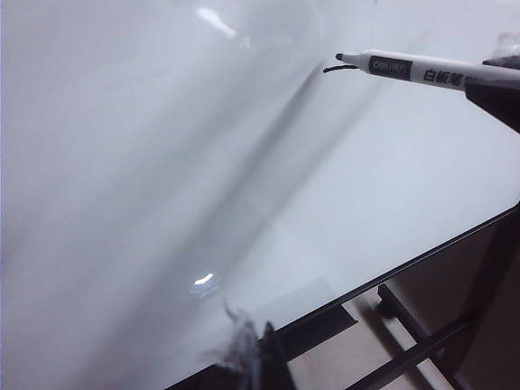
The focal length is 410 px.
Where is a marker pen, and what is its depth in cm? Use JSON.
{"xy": [450, 74], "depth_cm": 22.1}
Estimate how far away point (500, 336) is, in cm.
115.2
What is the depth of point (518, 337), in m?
1.147
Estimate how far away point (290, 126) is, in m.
0.306
